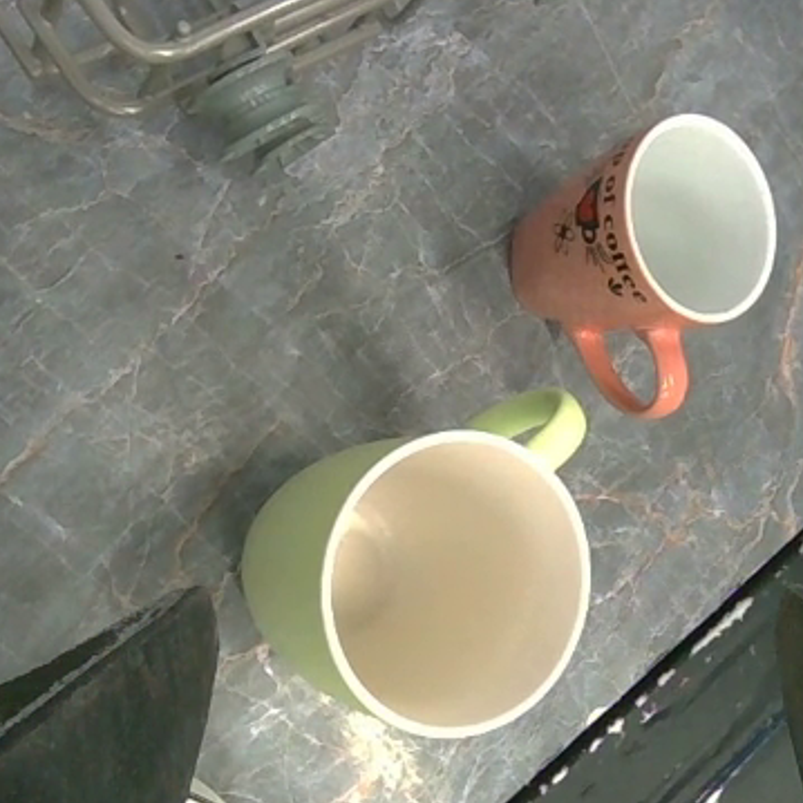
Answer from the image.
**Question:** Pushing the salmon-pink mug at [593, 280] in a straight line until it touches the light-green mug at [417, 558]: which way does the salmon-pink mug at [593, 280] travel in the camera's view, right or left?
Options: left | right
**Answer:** left

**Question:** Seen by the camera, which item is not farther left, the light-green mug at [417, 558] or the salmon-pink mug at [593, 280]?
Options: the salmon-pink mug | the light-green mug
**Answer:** the salmon-pink mug

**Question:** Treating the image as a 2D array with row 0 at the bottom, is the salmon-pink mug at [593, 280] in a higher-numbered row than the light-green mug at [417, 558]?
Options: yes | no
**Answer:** yes

